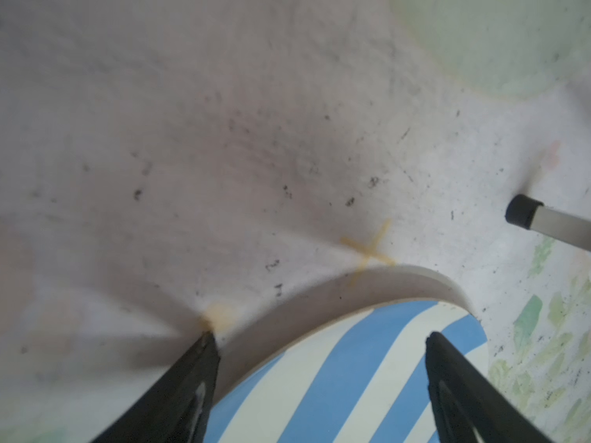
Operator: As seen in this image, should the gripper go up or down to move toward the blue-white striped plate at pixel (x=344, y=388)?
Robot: down
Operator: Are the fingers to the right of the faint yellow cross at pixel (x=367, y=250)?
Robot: no
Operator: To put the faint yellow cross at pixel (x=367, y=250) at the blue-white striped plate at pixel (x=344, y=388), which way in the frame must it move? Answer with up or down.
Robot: down
